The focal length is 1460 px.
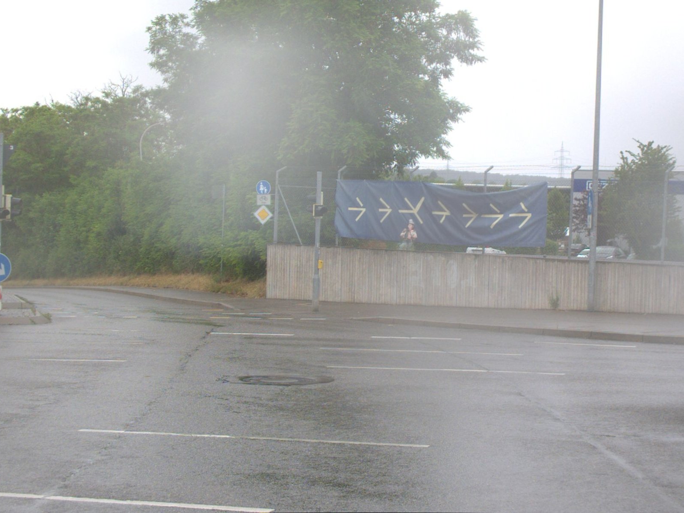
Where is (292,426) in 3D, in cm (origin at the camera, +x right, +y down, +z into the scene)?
(-42, 144, 1249)

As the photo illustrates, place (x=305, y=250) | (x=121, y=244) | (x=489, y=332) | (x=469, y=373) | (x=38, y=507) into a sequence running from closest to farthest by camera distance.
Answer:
(x=38, y=507), (x=469, y=373), (x=489, y=332), (x=305, y=250), (x=121, y=244)

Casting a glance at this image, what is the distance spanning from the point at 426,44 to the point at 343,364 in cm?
2341

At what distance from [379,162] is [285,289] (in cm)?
525

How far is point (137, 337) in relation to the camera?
79.4 feet

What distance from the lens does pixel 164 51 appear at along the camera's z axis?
170 feet

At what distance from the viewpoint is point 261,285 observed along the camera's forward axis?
45.0 metres

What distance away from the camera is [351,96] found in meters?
43.2

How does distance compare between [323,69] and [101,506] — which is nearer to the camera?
[101,506]

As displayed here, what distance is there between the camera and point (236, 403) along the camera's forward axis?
14287mm

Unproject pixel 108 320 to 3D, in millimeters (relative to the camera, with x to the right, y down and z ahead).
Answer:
(-4716, 1281, 29622)

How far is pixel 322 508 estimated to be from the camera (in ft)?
28.3

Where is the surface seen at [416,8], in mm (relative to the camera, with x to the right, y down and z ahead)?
(2138, -7103, 42138)

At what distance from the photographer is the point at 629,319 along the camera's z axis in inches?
1142

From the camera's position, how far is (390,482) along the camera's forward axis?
378 inches

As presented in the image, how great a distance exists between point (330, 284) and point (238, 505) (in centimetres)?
2587

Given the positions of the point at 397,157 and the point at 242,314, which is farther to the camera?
the point at 397,157

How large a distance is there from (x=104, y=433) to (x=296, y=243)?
91.1 ft

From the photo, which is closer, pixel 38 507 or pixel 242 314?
pixel 38 507

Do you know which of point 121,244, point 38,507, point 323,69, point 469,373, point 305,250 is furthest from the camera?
point 121,244

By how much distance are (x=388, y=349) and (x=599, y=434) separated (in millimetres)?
9674

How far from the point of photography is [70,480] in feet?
31.6

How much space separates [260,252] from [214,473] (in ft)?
117
